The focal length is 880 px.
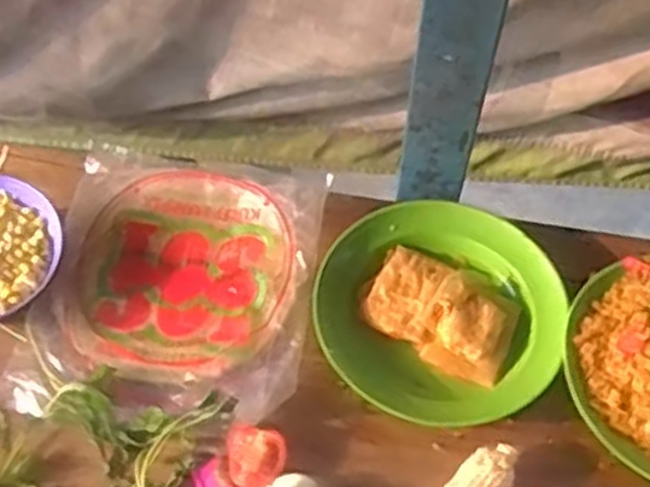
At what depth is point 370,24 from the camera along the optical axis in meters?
0.875

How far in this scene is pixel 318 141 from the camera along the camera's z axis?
1122 mm

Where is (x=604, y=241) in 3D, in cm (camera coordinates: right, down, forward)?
(27.9, -0.2, 88.4)

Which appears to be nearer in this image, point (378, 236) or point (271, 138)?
point (378, 236)

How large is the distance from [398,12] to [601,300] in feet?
1.090

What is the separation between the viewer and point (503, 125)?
1.044 m

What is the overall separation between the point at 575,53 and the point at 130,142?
573 millimetres

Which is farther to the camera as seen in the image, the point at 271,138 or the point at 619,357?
the point at 271,138

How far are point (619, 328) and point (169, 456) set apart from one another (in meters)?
0.395

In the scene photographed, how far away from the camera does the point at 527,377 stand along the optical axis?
0.754m

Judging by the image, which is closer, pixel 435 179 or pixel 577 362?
pixel 577 362

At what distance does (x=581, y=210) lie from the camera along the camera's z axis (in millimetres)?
1979

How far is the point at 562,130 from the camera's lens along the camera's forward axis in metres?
1.053

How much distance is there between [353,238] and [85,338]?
25.5 centimetres

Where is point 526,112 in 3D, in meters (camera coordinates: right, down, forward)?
(0.229, -0.149, 1.007)

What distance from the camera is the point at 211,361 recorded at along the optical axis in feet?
2.467

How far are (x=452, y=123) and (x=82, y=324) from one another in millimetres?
369

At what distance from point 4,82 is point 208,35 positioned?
241 mm

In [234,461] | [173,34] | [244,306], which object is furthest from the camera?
[173,34]

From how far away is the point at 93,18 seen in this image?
2.917ft

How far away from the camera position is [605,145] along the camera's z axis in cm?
105.7

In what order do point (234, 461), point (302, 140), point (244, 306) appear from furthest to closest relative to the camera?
point (302, 140)
point (244, 306)
point (234, 461)

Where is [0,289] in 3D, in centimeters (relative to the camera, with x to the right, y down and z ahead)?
(-28.2, 4.0, 76.3)
